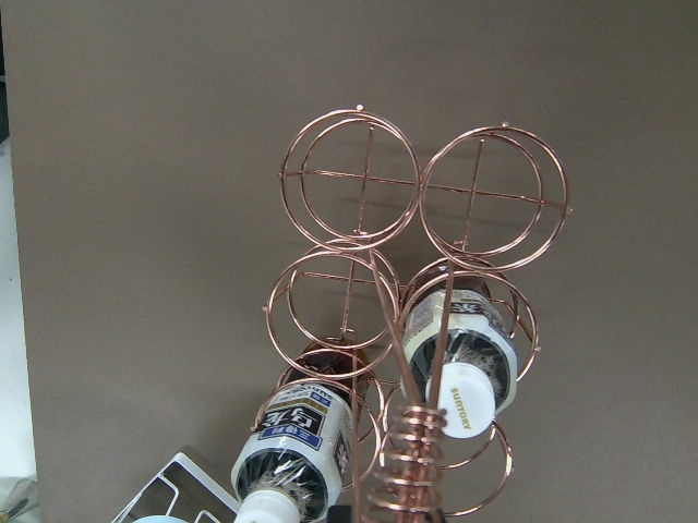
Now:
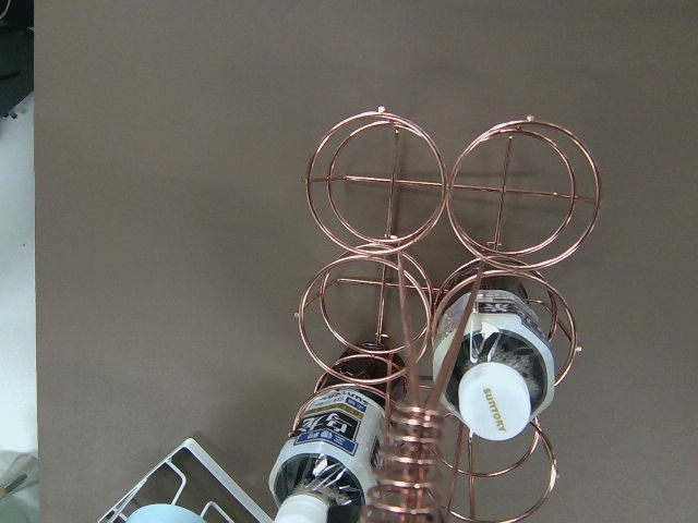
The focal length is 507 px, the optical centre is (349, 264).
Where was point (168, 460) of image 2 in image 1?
[160, 474]
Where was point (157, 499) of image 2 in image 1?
[152, 511]
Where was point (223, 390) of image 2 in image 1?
[207, 405]
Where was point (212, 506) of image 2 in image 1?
[205, 514]
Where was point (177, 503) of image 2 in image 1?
[171, 514]
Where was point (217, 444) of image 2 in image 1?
[206, 456]
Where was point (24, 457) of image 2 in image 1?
[24, 481]
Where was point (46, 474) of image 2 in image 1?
[46, 496]
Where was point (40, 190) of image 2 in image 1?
[22, 230]
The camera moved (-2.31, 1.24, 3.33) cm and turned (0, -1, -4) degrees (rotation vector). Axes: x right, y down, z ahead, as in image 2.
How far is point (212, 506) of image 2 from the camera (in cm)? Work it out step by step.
In image 1: (205, 514)
Lens distortion: small
With the camera's turn undone = (205, 514) rotated by (0, 1, 4) degrees = (198, 502)
Shift in x = 198 - 212 = -14 px
Pixels from centre = 198 - 349 = -151 px
Depth = (focal length * move right - pixels from centre * move ahead) / shift = (507 * (-2.31) - (-151) * 3.33) / (-14) = (-1171.17 - (-502.83)) / (-14) = -668.34 / (-14) = 47.7 cm
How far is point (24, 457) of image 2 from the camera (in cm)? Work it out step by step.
In image 1: (24, 481)
Lens distortion: small
With the camera's turn undone = (24, 481) rotated by (0, 1, 4) degrees = (22, 456)
Shift in x = 22 - 24 = -2 px, too small to triangulate
Depth ~ 60.7 cm
